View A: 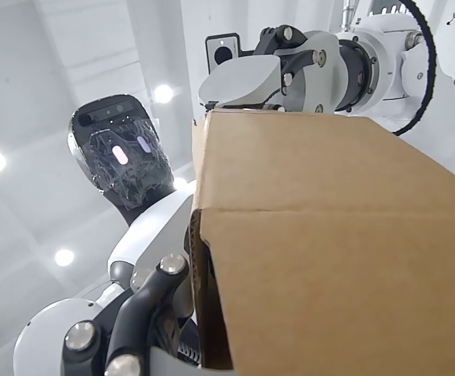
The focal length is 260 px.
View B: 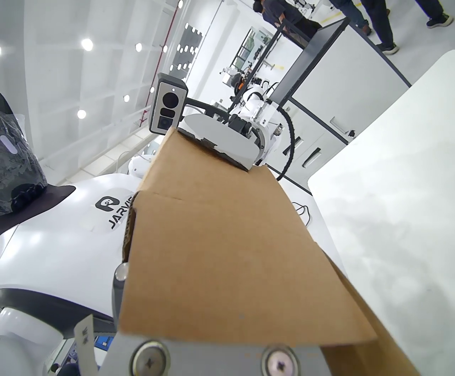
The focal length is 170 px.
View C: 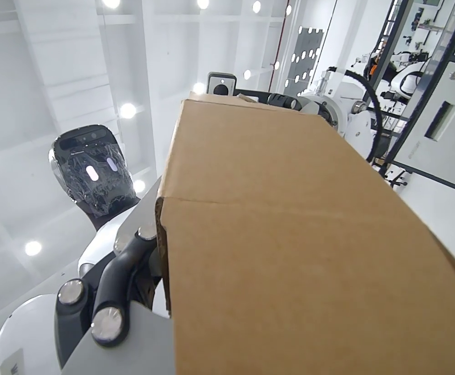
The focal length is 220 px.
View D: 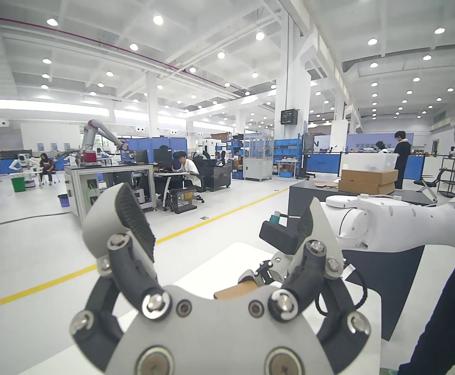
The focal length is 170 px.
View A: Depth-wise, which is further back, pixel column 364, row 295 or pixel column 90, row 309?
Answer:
Pixel column 90, row 309
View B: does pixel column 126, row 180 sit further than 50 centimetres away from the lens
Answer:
No
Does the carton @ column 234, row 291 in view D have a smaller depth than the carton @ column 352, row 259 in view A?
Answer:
No
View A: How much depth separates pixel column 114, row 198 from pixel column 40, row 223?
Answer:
About 324.3 centimetres
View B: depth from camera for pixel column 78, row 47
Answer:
About 325.2 centimetres
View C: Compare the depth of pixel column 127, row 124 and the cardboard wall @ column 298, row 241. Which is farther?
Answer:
Pixel column 127, row 124
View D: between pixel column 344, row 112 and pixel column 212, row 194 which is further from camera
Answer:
Pixel column 344, row 112
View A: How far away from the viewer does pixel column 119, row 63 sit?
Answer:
About 367.8 centimetres
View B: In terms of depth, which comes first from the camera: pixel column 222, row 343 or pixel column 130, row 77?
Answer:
Pixel column 222, row 343
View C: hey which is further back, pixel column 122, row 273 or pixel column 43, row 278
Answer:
Pixel column 43, row 278
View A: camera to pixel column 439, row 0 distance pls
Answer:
About 462.9 centimetres
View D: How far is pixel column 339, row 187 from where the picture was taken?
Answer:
About 102.6 centimetres
